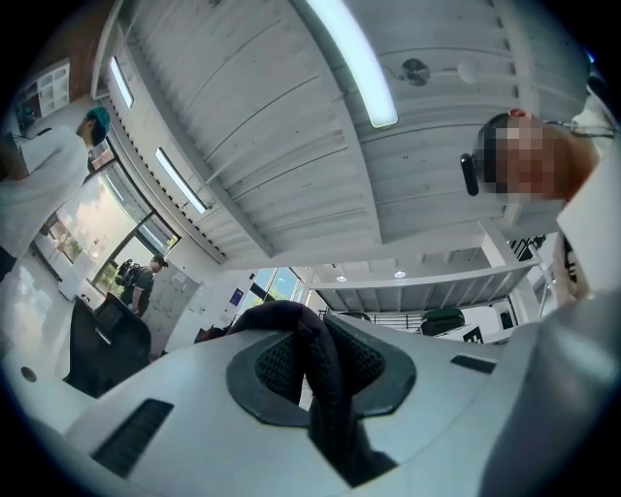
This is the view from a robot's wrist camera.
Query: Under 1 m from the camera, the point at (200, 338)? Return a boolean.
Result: False
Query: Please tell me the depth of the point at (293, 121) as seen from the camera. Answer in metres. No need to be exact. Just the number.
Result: 1.2
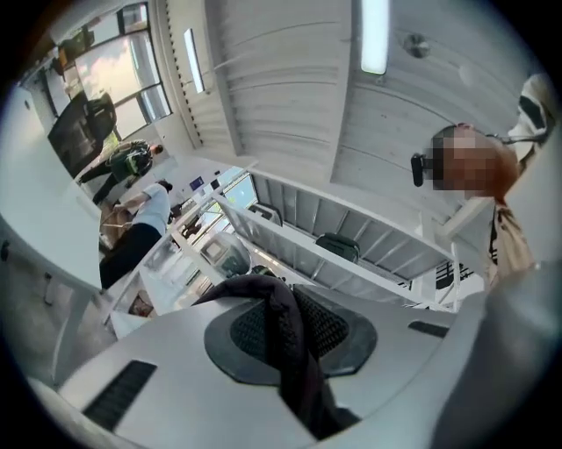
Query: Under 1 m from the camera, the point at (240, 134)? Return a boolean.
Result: False
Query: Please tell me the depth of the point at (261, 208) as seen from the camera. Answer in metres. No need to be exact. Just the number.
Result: 1.1
